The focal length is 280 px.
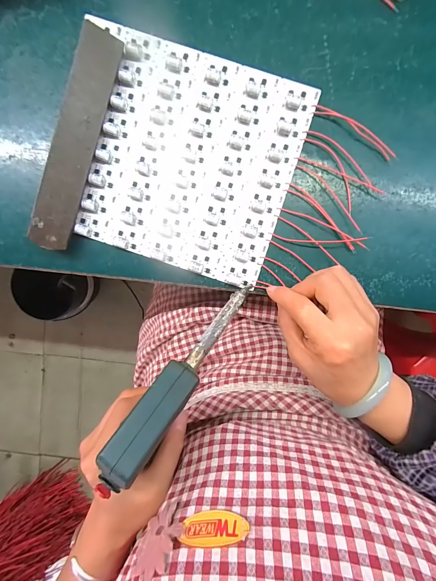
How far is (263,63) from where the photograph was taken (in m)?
0.27

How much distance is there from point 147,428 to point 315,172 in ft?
0.88

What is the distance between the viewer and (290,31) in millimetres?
268

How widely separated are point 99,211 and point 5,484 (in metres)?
1.34

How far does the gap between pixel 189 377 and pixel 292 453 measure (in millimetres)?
96

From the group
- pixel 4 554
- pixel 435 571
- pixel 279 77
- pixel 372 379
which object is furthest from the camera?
pixel 4 554

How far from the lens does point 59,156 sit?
0.26 m

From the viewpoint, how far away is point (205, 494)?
18.9 centimetres

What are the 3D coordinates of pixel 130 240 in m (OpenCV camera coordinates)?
(-0.089, -0.051, 0.285)

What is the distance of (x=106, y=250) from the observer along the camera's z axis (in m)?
0.29

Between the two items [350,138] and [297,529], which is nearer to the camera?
[297,529]

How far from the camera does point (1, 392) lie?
1.06 meters

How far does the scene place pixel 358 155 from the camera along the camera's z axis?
276 millimetres

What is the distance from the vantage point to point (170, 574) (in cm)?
15.7

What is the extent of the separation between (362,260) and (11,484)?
1.46m

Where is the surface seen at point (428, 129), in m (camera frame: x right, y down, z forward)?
(0.203, -0.156, 0.268)

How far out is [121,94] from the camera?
271 millimetres

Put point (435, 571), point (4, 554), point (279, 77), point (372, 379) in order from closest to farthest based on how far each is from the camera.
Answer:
point (435, 571)
point (372, 379)
point (279, 77)
point (4, 554)

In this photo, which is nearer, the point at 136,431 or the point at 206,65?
the point at 136,431

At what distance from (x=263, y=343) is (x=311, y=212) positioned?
0.15 metres

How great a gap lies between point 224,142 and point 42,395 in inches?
45.38

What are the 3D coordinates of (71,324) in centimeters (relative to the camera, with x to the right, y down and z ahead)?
(-53.9, 12.5, 102.7)

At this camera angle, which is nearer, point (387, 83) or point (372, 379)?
point (372, 379)
